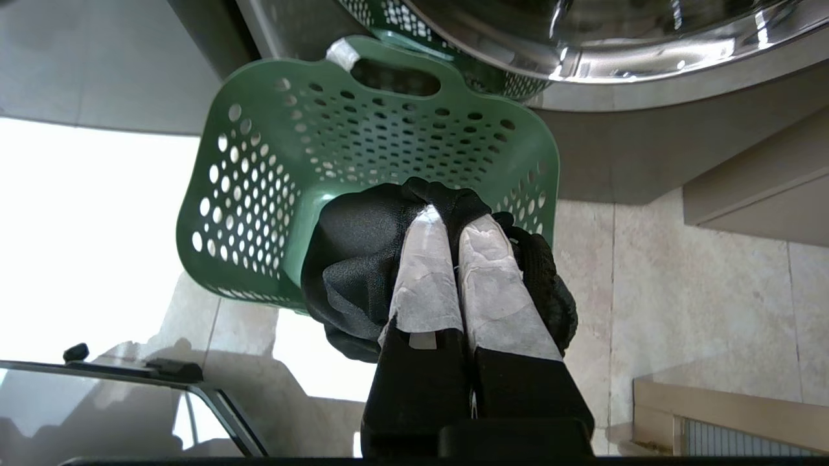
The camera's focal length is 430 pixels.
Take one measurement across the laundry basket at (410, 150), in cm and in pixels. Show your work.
Physical size ≈ 39.0 cm
Endpoints: (179, 212), (537, 117)
Size in pixels = sqrt((537 - 179)^2 + (212 - 117)^2) = 370 px
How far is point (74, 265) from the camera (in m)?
0.70
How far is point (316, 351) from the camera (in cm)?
67.8
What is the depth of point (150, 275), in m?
0.70
